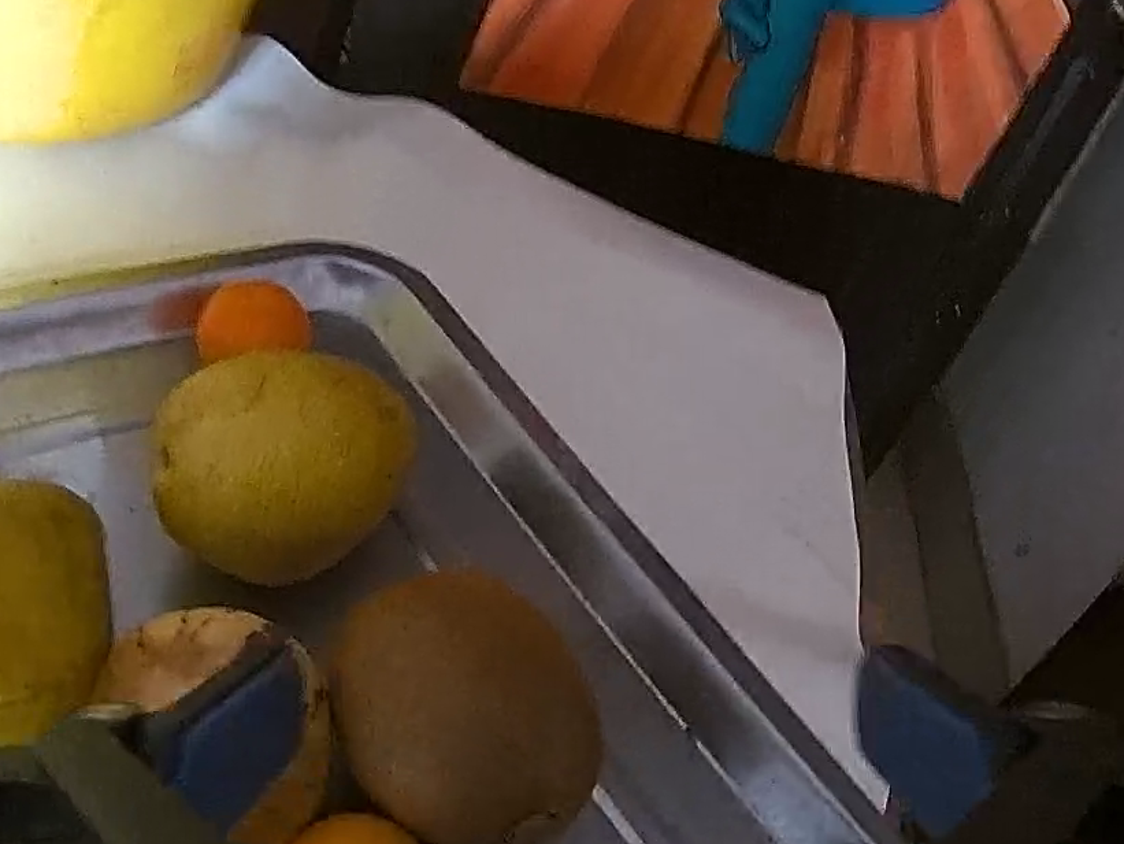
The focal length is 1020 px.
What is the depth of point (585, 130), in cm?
81.7
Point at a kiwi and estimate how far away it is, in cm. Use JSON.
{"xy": [467, 720], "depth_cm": 18.1}
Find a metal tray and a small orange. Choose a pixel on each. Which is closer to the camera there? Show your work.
Metal tray: pixel (724, 818), depth: about 23.0 cm
Small orange: pixel (245, 318), depth: about 27.1 cm
Comparison: 23.0 < 27.1
Closer to the camera: metal tray
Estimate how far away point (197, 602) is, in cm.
22.7
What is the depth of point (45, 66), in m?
0.298
